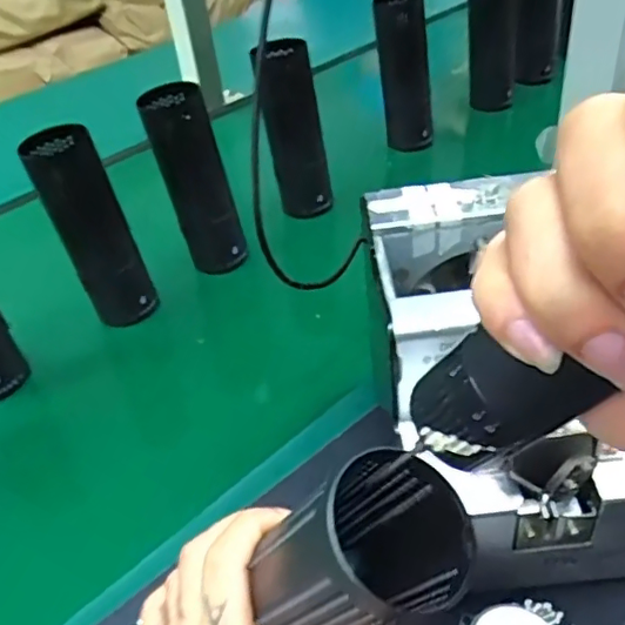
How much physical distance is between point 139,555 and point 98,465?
0.084 m

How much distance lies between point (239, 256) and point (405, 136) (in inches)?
11.58

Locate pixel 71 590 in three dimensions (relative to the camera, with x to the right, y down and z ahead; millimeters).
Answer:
(-194, 224, 527)

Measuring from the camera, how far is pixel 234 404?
2.021 ft

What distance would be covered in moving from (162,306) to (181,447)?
0.130m

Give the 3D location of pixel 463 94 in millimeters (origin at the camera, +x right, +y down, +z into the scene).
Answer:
(197, -284, 854)

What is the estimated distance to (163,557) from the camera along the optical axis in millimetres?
397

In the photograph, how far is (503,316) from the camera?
0.149 meters

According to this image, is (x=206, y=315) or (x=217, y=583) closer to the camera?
(x=217, y=583)

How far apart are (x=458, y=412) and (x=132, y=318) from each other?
17.64 inches

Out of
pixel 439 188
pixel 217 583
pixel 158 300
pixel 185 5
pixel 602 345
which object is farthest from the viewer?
pixel 185 5

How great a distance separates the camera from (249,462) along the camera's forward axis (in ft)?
1.996

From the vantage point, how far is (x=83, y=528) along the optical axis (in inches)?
21.54

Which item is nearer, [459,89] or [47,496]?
[47,496]

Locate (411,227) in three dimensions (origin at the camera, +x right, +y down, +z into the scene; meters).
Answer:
(0.055, -0.047, 0.361)

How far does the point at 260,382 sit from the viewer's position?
0.626m

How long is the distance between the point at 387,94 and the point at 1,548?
612mm

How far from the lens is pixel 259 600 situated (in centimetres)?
25.9

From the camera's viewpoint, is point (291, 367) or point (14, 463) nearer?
point (14, 463)

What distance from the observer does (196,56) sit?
89.7 centimetres

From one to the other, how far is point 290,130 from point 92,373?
0.966 ft

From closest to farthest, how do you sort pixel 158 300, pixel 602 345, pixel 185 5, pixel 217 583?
pixel 602 345
pixel 217 583
pixel 158 300
pixel 185 5

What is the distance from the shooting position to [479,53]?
2.755 ft
